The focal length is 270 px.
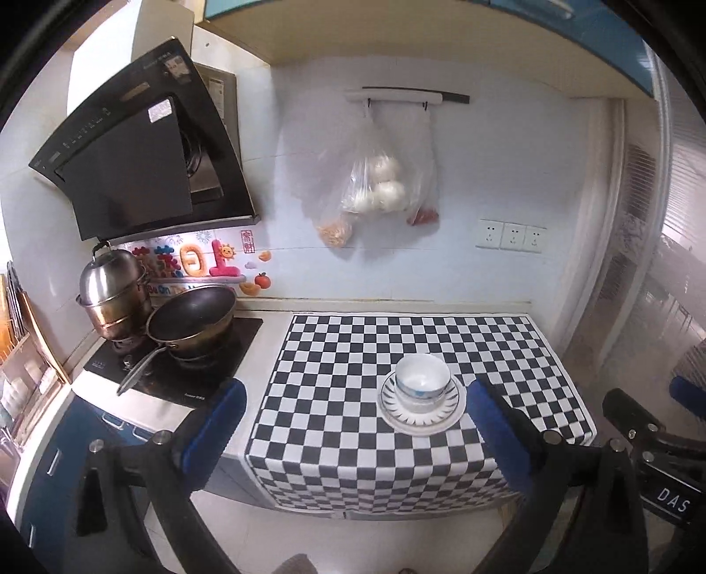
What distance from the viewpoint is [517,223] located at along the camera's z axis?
666mm

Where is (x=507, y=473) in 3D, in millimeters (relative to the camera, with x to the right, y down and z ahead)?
(57, 65, 72)

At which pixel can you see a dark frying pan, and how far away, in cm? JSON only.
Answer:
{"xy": [192, 315], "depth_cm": 72.2}

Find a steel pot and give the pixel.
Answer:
(115, 292)

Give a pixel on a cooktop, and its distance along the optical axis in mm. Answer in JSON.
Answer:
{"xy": [177, 366], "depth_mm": 639}

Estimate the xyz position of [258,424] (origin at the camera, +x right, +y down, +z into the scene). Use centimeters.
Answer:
(-20.1, 27.1, 51.1)

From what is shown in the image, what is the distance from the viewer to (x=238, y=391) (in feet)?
0.349

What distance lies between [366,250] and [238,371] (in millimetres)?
479

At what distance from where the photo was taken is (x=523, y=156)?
21.97 inches

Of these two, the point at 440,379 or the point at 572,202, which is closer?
the point at 440,379

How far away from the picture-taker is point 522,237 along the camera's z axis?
2.254 ft

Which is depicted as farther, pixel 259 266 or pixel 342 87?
pixel 259 266

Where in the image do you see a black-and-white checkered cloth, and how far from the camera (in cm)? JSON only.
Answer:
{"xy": [344, 375], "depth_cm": 63.8}

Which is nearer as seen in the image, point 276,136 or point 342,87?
point 342,87

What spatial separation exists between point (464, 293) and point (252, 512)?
1198 mm

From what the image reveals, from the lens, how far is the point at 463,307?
0.830 metres

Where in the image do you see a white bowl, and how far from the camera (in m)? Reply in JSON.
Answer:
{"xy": [421, 380], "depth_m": 0.479}

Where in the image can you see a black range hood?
(136, 145)

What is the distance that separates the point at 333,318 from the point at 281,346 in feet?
0.618

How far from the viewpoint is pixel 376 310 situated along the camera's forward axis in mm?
854

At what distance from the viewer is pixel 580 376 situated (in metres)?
0.601

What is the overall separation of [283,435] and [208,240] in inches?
24.91

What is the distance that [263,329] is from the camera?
793 mm
